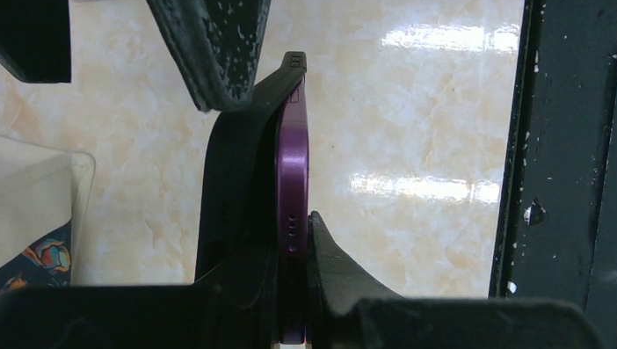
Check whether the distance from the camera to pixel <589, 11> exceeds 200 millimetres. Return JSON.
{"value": true}
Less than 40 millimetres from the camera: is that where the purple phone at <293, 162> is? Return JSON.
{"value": false}
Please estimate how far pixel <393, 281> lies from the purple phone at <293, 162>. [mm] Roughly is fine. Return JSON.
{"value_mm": 280}
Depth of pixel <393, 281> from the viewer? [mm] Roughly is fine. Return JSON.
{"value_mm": 340}
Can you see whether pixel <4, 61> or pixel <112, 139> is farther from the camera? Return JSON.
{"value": "pixel <112, 139>"}
